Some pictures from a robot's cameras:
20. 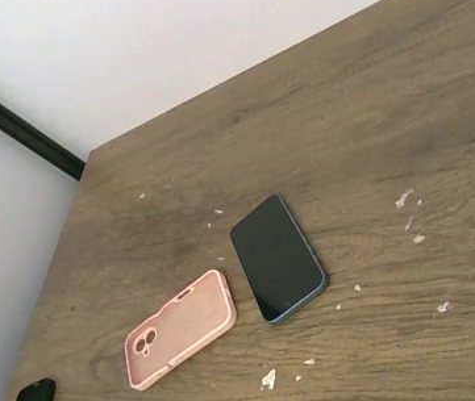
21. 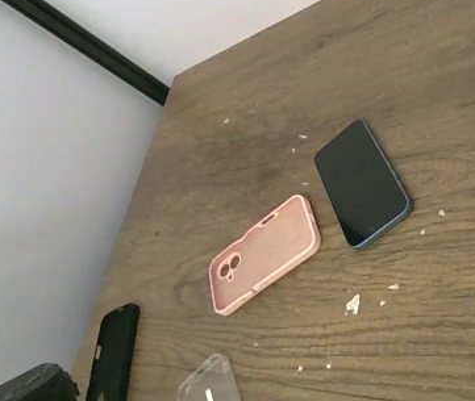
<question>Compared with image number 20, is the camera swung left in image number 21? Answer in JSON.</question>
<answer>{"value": "yes"}</answer>
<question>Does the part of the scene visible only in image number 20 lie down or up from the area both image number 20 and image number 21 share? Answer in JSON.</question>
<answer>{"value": "up"}</answer>
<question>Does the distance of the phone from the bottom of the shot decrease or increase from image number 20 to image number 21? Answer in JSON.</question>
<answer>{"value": "increase"}</answer>
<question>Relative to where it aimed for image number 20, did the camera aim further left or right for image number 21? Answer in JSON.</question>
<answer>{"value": "left"}</answer>
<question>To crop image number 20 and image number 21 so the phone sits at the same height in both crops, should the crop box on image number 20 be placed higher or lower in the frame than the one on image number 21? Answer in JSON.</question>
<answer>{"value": "lower"}</answer>
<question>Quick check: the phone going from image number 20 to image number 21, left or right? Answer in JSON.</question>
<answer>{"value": "right"}</answer>
